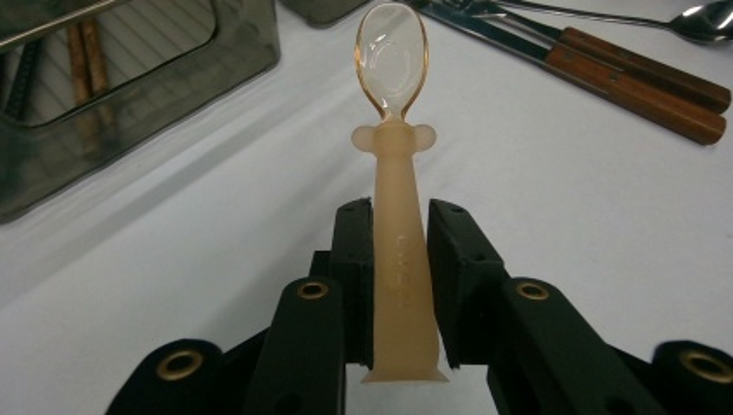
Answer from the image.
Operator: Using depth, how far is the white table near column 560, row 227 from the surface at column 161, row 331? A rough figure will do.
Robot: 17 centimetres
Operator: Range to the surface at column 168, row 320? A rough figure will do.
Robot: 14 centimetres
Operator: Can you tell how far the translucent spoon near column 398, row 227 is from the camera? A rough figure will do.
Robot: 9 centimetres
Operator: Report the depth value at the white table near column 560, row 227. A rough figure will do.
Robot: 17 centimetres
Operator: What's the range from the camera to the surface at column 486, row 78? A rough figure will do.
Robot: 22 centimetres
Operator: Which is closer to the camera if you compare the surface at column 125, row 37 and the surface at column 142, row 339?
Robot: the surface at column 142, row 339
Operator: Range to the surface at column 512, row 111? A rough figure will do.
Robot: 21 centimetres
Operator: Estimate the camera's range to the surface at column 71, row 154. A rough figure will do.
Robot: 15 centimetres
